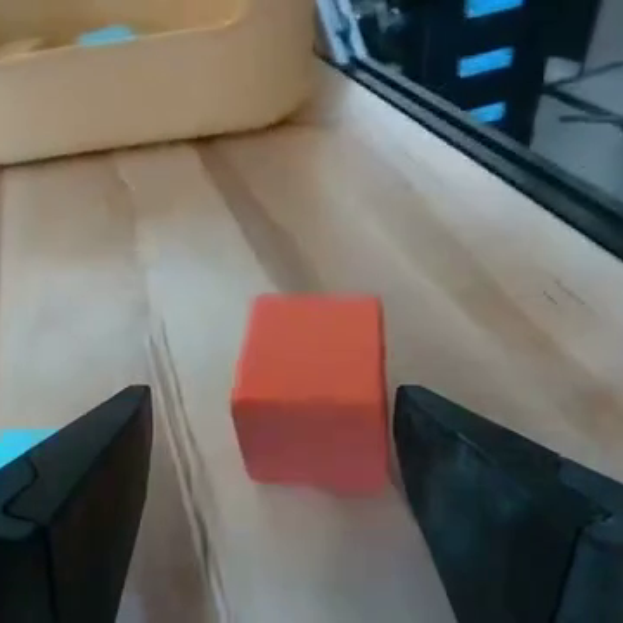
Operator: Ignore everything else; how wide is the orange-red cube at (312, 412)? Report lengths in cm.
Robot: 2.8 cm.
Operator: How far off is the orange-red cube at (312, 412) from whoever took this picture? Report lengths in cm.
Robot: 10.5 cm.
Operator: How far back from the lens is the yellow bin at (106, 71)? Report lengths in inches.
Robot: 9.2 in.
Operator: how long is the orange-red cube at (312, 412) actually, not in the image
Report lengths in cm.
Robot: 4.1 cm.
